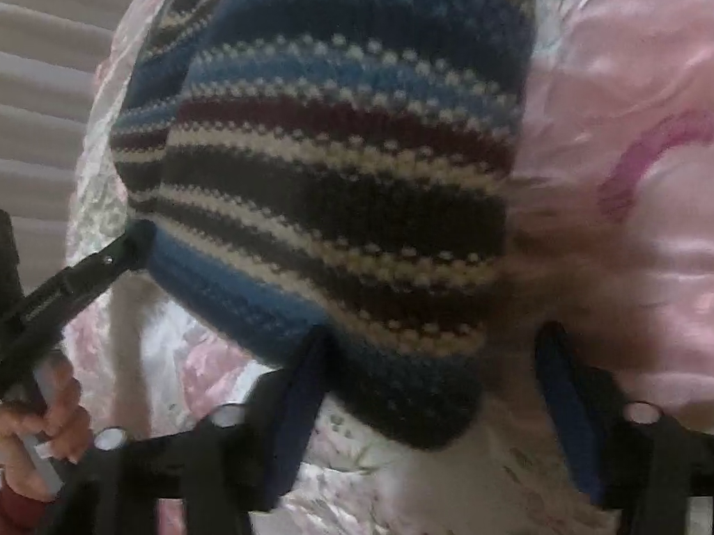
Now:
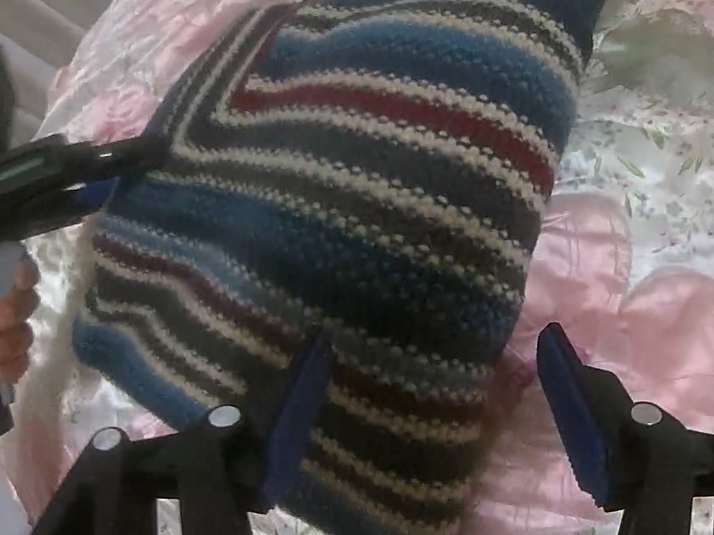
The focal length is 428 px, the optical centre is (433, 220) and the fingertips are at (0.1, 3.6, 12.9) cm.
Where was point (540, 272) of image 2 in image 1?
[624, 33]
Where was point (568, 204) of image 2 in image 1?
out of view
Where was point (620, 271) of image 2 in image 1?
out of view
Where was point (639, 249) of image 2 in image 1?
out of view
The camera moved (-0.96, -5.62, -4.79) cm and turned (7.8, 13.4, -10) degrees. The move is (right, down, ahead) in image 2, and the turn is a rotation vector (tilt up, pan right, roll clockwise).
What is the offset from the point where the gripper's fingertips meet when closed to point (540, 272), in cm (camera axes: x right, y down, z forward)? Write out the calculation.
Same point in image 1: (624, 33)
Lens distortion: too large to triangulate
Depth by eye: about 18.3 cm
Right of the camera = (x - centre x) * depth / focal length = (540 - 433) * 18.3 / 428 = 4.6 cm
Down from the camera = (y - centre y) * depth / focal length = (272 - 220) * 18.3 / 428 = 2.2 cm
Offset = (right, down, depth) - fingertips = (4.6, 2.2, 18.3) - (0.1, 3.6, 12.9) = (4.5, -1.4, 5.4) cm
Would the fingertips close on that exact spot? no
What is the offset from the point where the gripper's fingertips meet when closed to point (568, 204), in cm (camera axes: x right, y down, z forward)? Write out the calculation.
Same point in image 1: out of view, so can't triangulate
Depth by eye: about 18.7 cm
Right of the camera: about 6.1 cm
Down from the camera: about -0.8 cm
Offset = (right, down, depth) - fingertips = (6.1, -0.8, 18.7) - (0.1, 3.6, 12.9) = (6.0, -4.4, 5.8) cm
Would the fingertips close on that exact spot? no
